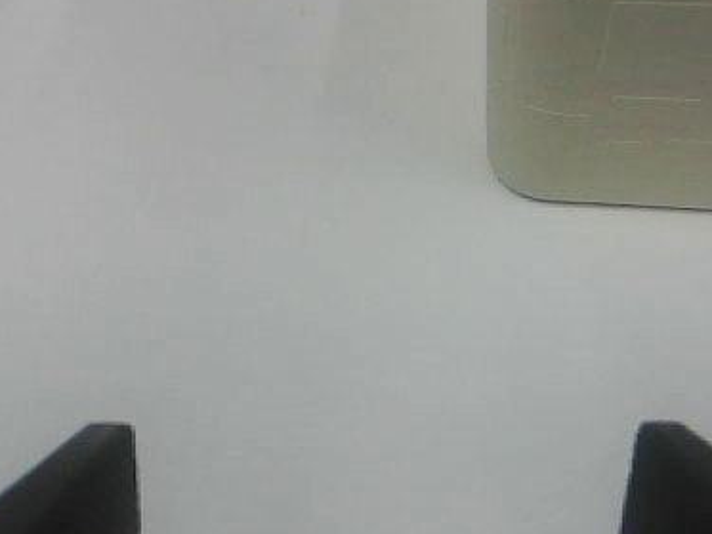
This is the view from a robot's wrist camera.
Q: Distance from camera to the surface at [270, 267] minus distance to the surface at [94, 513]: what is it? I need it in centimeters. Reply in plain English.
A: Relative to the camera, the surface at [270, 267] is deeper than the surface at [94, 513] by 34.3 centimetres.
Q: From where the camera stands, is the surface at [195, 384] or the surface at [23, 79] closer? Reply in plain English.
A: The nearer to the camera, of the surface at [195, 384] and the surface at [23, 79], is the surface at [195, 384].
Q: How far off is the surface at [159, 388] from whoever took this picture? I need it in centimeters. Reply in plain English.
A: From where the picture was taken, the surface at [159, 388] is about 40.8 centimetres away.
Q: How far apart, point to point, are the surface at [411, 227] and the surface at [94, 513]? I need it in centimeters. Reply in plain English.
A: Going straight from the surface at [411, 227] to the surface at [94, 513] covers 36.3 centimetres.
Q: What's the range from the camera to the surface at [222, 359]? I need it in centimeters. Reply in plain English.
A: In this image, the depth of the surface at [222, 359] is roughly 41.8 centimetres.
